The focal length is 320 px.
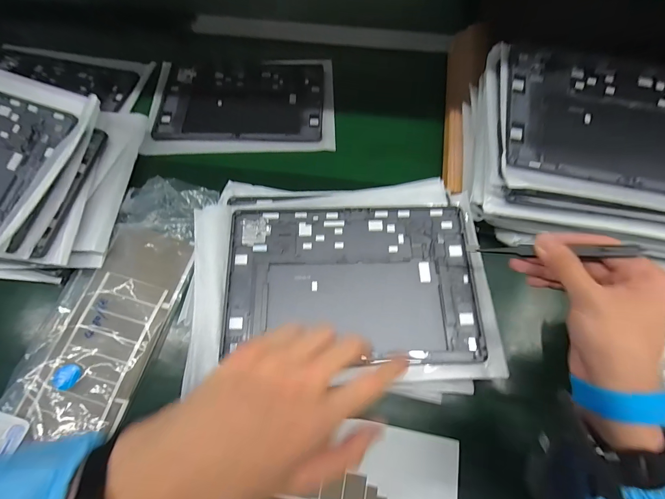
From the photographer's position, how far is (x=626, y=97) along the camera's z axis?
1.220 feet

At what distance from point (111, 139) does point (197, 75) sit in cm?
20.8

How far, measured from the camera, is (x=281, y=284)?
0.34m

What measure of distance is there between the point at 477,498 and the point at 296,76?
613 mm

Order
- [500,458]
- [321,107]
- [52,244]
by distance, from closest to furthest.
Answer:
[500,458] < [52,244] < [321,107]

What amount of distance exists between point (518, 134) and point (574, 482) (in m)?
0.32

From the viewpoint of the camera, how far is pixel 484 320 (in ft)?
1.06

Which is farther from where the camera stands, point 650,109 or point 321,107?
point 321,107

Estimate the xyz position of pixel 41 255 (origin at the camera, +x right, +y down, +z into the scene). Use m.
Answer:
(-0.321, 0.007, 0.357)

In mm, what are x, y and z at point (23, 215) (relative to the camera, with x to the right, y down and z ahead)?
(-335, -37, 352)

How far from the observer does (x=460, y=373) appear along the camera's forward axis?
12.31 inches

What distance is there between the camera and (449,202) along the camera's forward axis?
0.37 meters

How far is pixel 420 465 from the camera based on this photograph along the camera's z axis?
32.7 centimetres

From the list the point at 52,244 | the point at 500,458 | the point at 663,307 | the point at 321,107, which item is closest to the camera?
the point at 663,307

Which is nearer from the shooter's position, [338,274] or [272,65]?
[338,274]

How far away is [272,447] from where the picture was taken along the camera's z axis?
0.557 ft

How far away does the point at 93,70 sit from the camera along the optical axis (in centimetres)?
52.9

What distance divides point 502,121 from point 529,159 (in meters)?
0.05

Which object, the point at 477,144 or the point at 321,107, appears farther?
the point at 321,107

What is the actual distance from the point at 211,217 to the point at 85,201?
0.536 feet

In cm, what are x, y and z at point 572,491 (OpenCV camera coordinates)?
(16.2, 16.3, 21.8)

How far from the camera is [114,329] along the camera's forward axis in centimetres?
37.0

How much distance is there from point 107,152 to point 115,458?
0.37 meters
